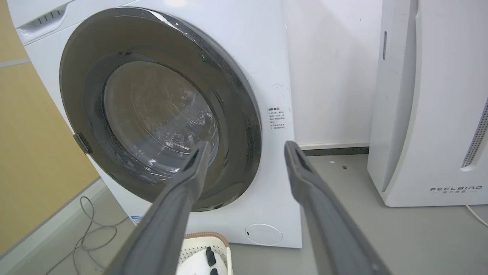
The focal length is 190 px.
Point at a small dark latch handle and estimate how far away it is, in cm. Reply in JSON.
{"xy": [81, 143], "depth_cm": 47.5}
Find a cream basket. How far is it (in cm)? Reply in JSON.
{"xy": [202, 244], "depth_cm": 55.0}
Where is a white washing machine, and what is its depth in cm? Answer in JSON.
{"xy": [266, 68], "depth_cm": 32.9}
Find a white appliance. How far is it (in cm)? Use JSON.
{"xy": [431, 114], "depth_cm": 44.7}
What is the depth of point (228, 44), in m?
0.32
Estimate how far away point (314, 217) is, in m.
0.07
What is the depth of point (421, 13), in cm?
36.2
